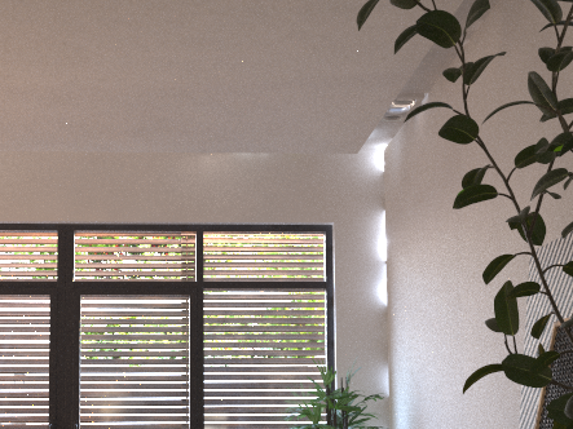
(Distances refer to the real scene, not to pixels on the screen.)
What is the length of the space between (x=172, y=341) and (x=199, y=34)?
3.57 m

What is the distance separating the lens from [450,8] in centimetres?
654

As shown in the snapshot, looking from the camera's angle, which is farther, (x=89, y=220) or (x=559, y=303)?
(x=89, y=220)

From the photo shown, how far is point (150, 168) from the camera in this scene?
9.74m

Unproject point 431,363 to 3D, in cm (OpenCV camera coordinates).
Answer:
(103, 106, 816)

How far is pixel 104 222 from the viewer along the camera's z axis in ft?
31.7

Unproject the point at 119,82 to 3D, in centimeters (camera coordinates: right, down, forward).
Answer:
(-111, -87, 764)

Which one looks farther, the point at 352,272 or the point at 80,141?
the point at 352,272

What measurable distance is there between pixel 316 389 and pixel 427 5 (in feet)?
13.7

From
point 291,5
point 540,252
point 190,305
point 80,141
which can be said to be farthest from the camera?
point 190,305

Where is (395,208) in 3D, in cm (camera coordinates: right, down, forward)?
(88, -4, 950)

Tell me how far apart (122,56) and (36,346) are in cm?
333

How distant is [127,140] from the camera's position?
904 centimetres

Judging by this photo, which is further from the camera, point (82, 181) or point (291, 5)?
point (82, 181)

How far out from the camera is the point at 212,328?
382 inches

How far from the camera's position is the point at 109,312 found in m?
9.64

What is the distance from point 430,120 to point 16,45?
3.04 metres

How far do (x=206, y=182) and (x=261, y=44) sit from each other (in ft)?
9.54

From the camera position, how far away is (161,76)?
7.56 m

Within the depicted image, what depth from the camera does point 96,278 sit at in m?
9.68

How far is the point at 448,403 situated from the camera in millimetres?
7680

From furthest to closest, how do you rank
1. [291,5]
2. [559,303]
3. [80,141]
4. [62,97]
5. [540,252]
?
[80,141] > [62,97] > [291,5] > [540,252] > [559,303]

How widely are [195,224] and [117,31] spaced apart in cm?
327
